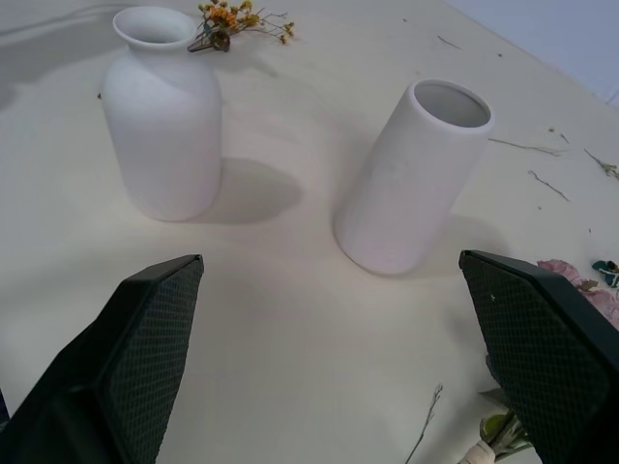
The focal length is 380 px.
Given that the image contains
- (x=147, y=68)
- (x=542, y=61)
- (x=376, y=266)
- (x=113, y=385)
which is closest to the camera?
(x=113, y=385)

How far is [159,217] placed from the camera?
11.70 inches

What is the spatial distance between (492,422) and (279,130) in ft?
1.001

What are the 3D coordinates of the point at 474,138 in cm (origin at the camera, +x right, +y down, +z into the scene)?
(9.8, -5.3, 21.8)

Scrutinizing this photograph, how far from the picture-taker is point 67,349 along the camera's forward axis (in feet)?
0.199

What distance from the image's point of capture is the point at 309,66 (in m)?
0.472

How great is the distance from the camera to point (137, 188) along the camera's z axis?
28.0 cm

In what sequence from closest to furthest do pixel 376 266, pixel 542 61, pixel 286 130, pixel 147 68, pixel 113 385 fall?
pixel 113 385 → pixel 147 68 → pixel 376 266 → pixel 286 130 → pixel 542 61

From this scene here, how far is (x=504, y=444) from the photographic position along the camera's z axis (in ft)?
0.670

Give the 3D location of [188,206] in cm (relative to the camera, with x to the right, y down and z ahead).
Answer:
(-9.0, -1.9, 29.4)

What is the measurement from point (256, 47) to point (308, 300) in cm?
34.8

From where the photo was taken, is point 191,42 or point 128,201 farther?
point 128,201

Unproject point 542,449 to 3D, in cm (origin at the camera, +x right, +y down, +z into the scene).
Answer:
(4.4, 4.0, 6.9)

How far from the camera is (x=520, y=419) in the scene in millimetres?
76

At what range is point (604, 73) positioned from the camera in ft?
1.871

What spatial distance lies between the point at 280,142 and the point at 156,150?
0.150m

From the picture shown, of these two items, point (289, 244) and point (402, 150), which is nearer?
point (402, 150)

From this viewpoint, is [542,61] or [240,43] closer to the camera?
[240,43]

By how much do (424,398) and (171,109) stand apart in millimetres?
245

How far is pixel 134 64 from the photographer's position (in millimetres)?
219

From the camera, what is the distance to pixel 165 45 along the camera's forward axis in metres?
0.216

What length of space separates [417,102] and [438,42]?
46.7 cm

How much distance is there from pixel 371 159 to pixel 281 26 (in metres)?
0.355
